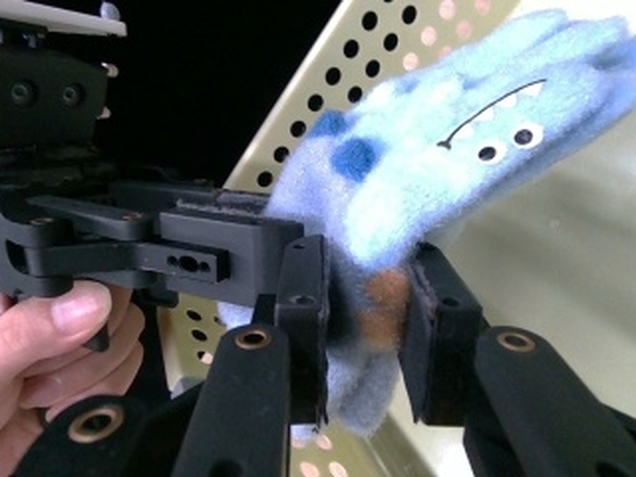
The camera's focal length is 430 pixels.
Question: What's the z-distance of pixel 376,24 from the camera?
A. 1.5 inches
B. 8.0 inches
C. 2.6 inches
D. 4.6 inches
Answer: B.

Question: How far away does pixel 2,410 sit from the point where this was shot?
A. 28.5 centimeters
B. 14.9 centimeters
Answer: B.

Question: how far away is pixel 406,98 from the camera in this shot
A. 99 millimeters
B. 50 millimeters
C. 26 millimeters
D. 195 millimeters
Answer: A.

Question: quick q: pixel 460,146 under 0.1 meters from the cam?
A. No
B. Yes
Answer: B.

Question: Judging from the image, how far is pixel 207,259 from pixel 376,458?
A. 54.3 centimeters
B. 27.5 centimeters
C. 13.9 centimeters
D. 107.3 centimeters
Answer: C.

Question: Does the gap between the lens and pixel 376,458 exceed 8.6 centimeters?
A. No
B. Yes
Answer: B.

